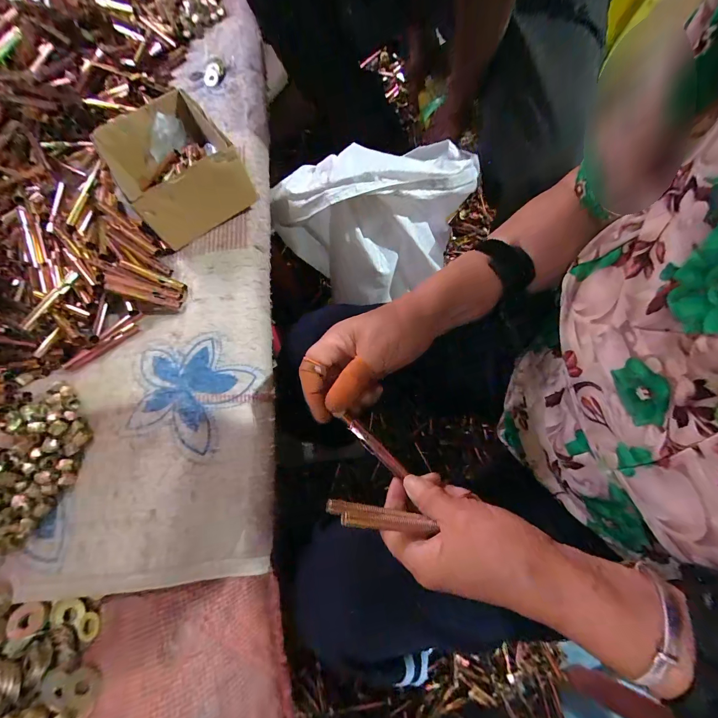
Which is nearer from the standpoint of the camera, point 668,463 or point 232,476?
point 668,463

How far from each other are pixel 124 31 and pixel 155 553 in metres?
0.855

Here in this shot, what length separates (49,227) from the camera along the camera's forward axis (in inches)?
17.11

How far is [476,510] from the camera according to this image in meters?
0.204

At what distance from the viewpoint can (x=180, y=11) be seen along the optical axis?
0.613m

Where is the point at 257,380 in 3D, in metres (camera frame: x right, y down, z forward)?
(-0.107, 0.023, 0.340)

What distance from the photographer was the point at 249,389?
0.335 meters

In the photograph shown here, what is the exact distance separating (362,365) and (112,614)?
27.5cm

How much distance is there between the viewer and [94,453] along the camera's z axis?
11.97 inches

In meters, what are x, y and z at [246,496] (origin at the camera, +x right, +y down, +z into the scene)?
(-0.102, 0.124, 0.291)

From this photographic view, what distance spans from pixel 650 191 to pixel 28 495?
1.849 feet

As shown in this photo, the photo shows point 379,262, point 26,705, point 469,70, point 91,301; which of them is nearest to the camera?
point 26,705

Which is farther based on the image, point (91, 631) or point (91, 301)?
point (91, 301)

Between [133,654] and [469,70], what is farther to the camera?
[469,70]

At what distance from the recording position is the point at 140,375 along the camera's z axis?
12.94 inches

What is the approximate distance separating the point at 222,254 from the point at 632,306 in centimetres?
40.5

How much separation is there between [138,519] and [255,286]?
0.256 metres

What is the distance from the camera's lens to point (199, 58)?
58.7cm

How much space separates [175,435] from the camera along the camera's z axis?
0.986 feet

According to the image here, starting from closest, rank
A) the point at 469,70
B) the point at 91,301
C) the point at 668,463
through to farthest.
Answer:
the point at 668,463 → the point at 91,301 → the point at 469,70

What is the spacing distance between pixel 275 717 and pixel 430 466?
0.471 meters

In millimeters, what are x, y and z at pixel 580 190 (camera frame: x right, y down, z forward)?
(190, -144, 277)

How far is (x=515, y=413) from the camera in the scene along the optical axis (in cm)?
34.3
